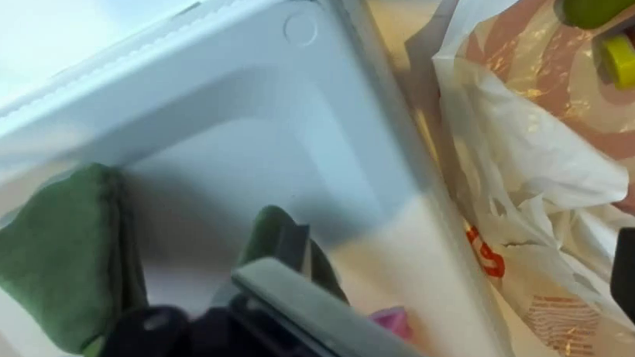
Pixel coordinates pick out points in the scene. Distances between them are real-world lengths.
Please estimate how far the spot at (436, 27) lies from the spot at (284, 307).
Around 32.1 cm.

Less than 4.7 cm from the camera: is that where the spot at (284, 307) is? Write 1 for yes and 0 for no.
0

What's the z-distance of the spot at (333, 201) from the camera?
27.0 cm.

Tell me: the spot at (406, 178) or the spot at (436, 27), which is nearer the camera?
Going with the spot at (406, 178).

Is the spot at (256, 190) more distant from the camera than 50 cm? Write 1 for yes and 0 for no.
0

